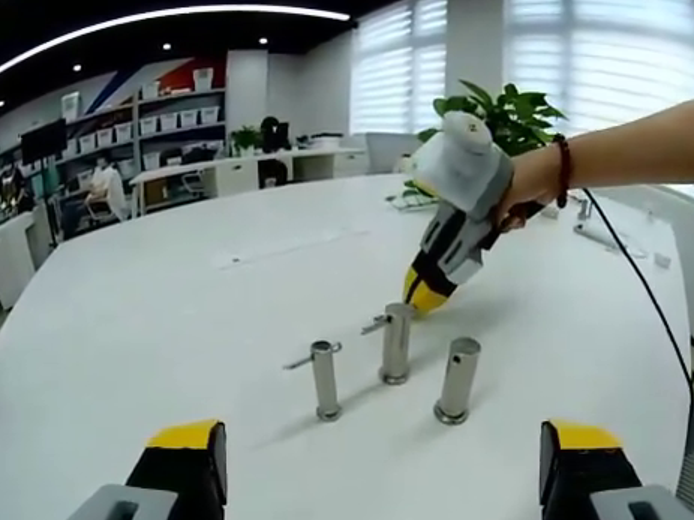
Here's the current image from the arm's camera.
Camera distance of point (240, 445)? [cm] Just the number.
18.1
Measure how much further back point (336, 276) is relative to point (433, 423). [cm] Just the number.
22.5
As seen in the photo, which lies farther from the camera: point (507, 514) or point (453, 274)?
point (453, 274)
How far is point (639, 237) from where the picture was taken? [cm] Just the number.
66.9
